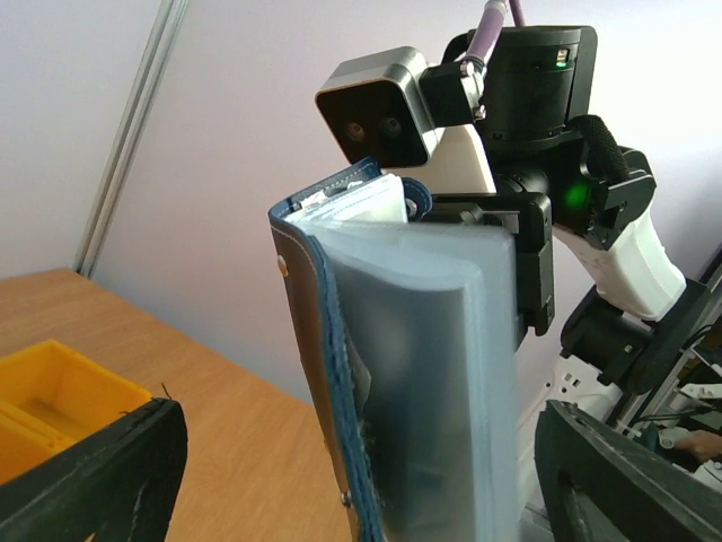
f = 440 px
**Question:** What's the distance between pixel (297, 361) and pixel (571, 474)? [mm] Just the number.
**Answer:** 769

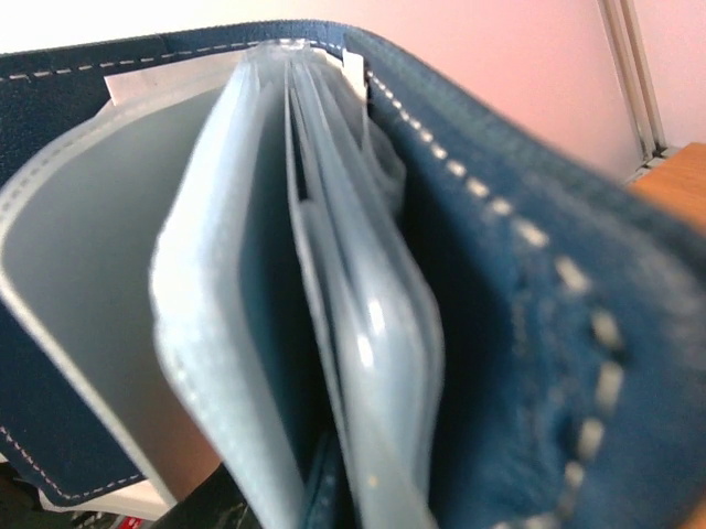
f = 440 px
**Question:** What's the distance between pixel (192, 17) and pixel (669, 74)? [mm] Just the number.
**Answer:** 684

